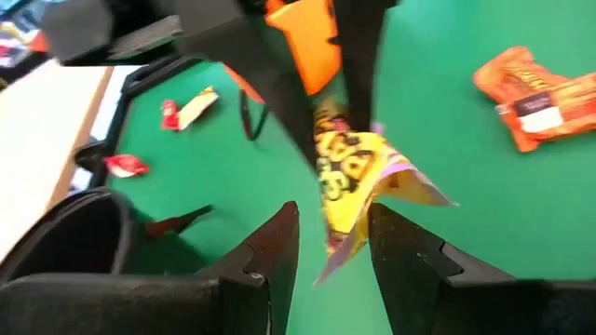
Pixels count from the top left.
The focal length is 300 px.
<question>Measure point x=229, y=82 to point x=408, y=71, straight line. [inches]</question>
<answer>12.0</answer>
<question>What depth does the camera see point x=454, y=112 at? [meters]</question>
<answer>0.313</answer>
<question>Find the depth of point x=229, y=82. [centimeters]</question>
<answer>52.9</answer>
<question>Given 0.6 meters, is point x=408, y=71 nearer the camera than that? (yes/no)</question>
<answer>Yes</answer>
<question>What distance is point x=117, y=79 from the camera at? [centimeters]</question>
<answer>75.6</answer>
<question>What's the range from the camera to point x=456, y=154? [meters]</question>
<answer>0.288</answer>
